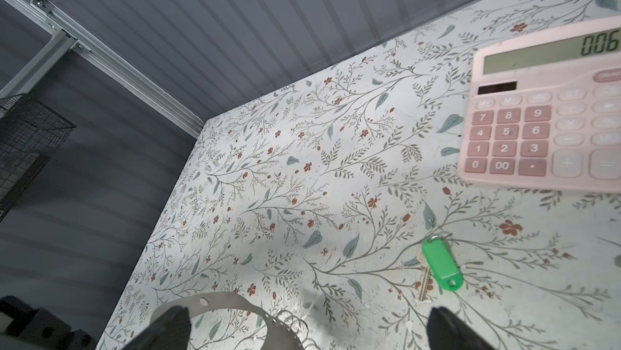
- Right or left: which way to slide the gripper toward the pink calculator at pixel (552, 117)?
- Right.
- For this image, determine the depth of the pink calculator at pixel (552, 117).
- 224 millimeters.
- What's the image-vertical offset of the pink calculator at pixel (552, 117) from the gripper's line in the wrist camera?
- Up 34 millimeters.
